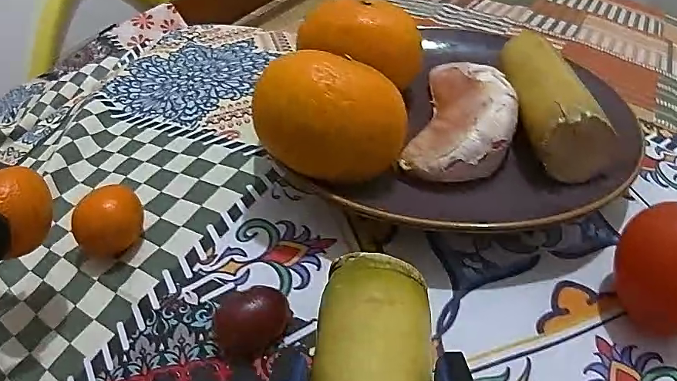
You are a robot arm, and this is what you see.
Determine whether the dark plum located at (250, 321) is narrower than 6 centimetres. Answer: yes
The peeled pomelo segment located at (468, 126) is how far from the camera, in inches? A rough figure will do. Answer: approx. 8 inches
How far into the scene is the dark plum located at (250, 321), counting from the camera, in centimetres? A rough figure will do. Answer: approx. 15 centimetres
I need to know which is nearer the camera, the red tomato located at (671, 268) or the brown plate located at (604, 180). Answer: the red tomato
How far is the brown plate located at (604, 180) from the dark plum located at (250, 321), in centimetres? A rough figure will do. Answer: approx. 16 centimetres
